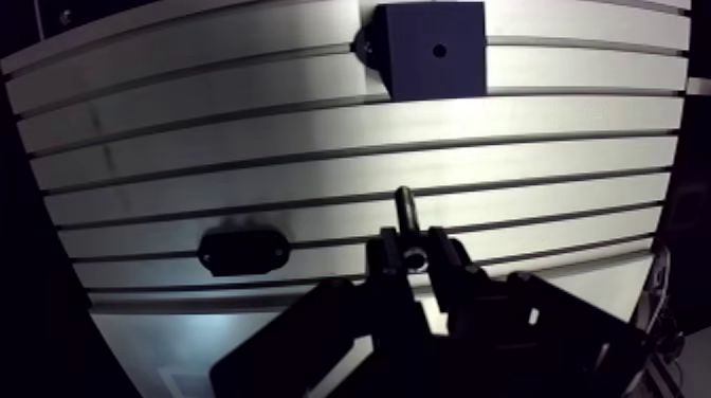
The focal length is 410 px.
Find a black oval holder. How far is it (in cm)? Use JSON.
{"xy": [244, 251], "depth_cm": 42.5}
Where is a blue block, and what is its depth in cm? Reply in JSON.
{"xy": [407, 65], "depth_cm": 28.2}
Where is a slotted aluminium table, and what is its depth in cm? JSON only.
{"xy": [549, 138], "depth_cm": 38.4}
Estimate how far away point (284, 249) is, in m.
0.428
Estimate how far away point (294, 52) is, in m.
0.348
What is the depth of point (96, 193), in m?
0.404
